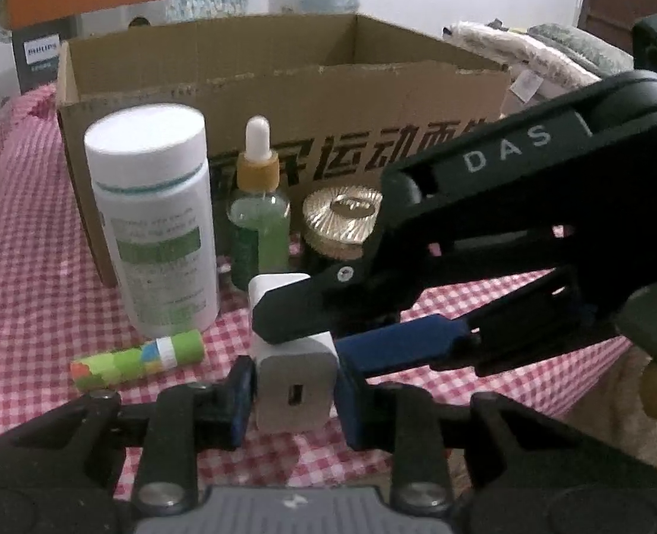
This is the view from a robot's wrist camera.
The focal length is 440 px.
The nearer to the camera, of the spot at pixel (510, 324) and the spot at pixel (192, 363), is the spot at pixel (510, 324).
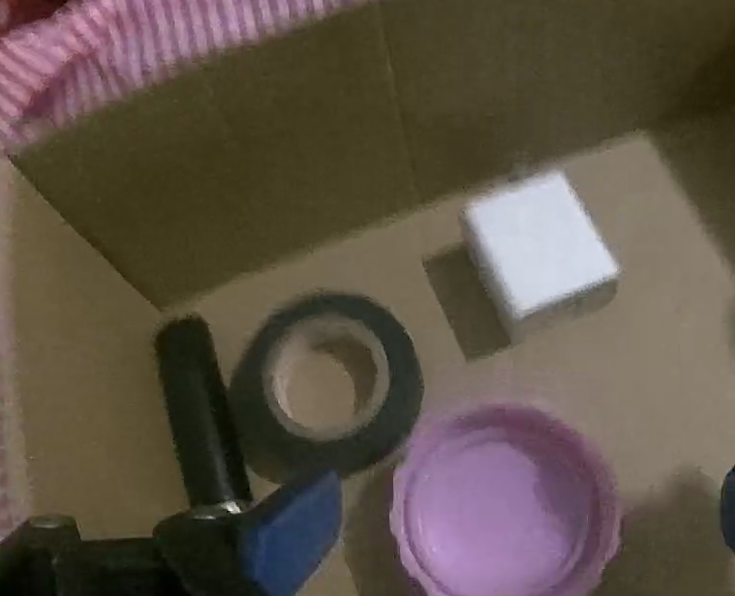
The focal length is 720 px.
The nearer to the camera, of the spot at pixel (39, 184) and the spot at pixel (413, 182), is the spot at pixel (39, 184).
